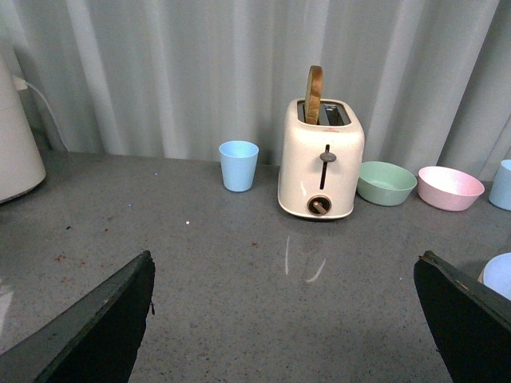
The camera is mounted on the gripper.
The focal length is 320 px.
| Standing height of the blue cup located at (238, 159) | 3 inches |
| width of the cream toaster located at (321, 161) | 5 inches |
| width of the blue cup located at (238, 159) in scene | 3 inches |
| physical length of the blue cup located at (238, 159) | 4 inches |
